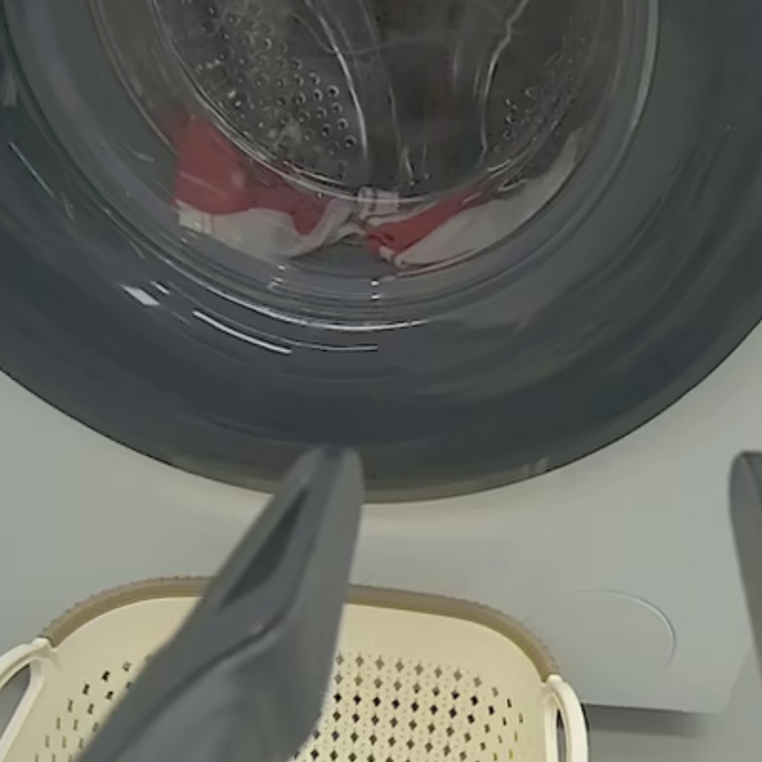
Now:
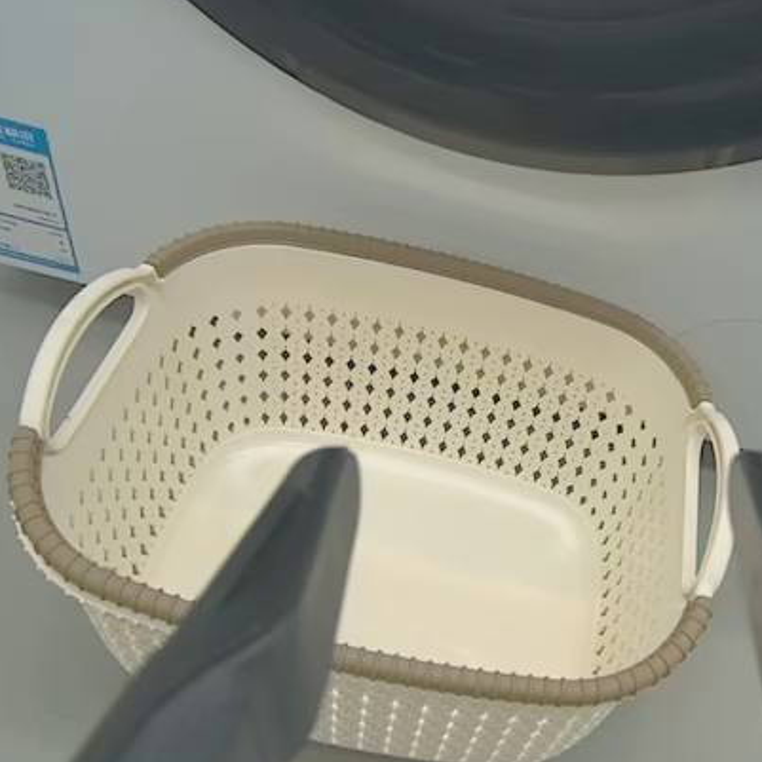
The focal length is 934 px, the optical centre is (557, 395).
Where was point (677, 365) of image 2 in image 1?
[525, 645]
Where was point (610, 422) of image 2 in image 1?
[483, 705]
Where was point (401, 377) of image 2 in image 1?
hidden
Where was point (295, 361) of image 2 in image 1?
hidden
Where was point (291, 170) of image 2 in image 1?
[171, 530]
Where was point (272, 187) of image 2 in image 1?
[155, 546]
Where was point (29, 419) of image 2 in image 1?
out of view
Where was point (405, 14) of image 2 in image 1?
[252, 402]
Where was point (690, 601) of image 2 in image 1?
out of view
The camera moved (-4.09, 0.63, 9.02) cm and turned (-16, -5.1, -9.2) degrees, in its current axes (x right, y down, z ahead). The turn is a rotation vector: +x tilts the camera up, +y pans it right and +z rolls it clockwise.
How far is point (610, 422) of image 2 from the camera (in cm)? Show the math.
In image 1: (483, 705)
Lens distortion: small
With the camera's turn undone = (483, 705) rotated by (16, 5.1, 9.2) degrees = (542, 425)
Parallax in x = 542 - 610 = -68 px
Pixels from centre = 542 - 557 = -15 px
Depth = (focal length · move right - pixels from centre · move ahead) / parallax = (934 · (-4.09) - (-15) · 9.02) / (-68) = (-3820.06 - (-135.3)) / (-68) = -3684.76 / (-68) = 54.2 cm
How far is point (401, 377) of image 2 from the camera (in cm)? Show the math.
In image 1: hidden, so can't triangulate
Estimated depth ≈ 56.0 cm
